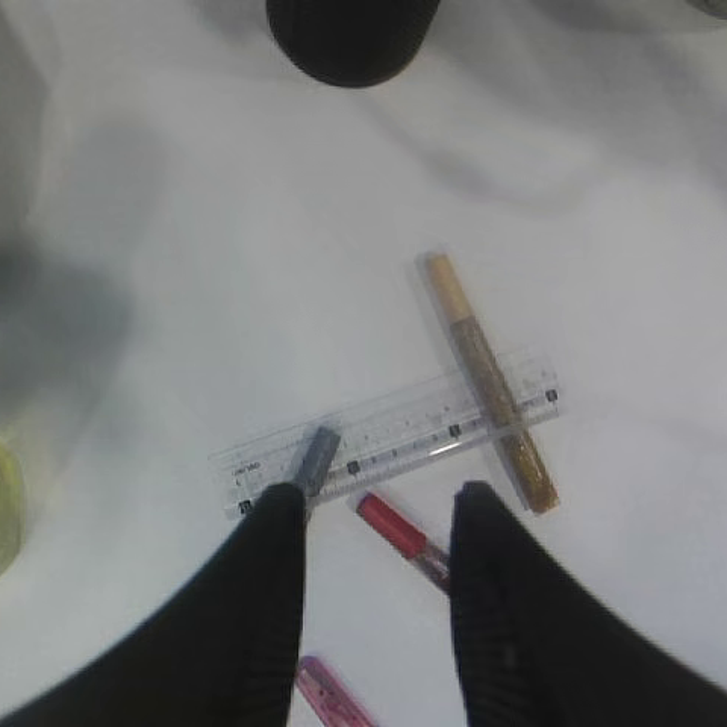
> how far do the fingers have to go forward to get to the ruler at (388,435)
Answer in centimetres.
20.7
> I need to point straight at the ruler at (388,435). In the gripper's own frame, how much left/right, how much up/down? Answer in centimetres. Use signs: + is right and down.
(0.7, 9.4)
